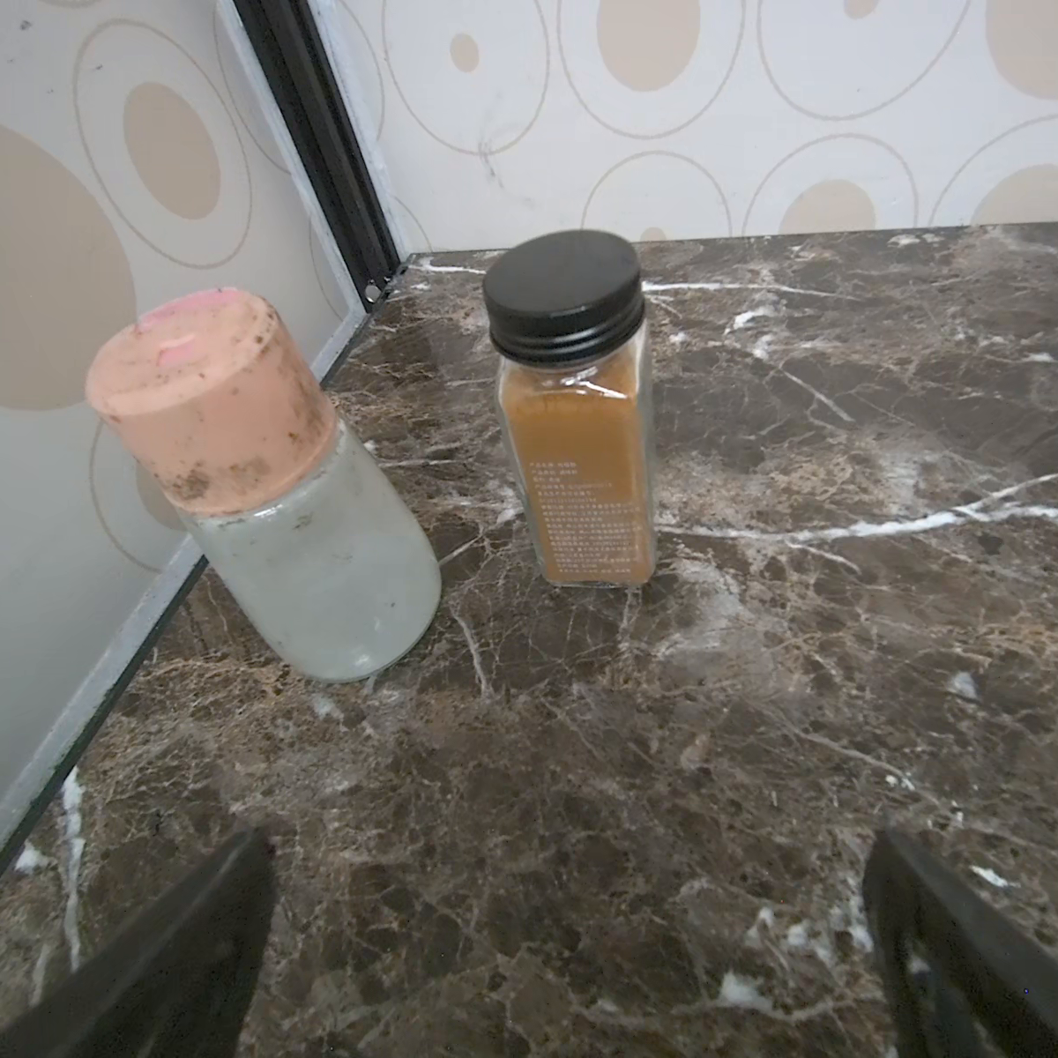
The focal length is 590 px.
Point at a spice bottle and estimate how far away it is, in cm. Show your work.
Pixel: (582, 458)
Edge pixels: (554, 233), (605, 585)
Span in the image = √((605 - 554)² + (585 - 233)²) = 356 px
True span ≈ 10.7 cm
Depth = focal length · true span / span in the image = 590 · 10.7 / 356 = 17.7 cm
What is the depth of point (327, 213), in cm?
41.7
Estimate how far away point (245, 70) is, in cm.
35.5
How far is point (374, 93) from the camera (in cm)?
38.7
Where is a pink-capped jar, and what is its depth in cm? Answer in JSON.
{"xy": [295, 512], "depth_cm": 16.2}
